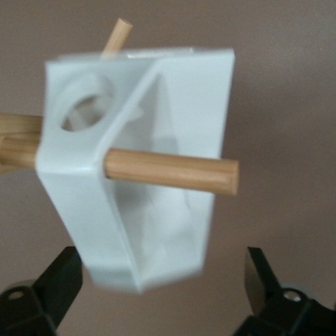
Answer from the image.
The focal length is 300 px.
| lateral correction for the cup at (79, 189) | left |
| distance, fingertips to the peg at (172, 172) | 102 mm |
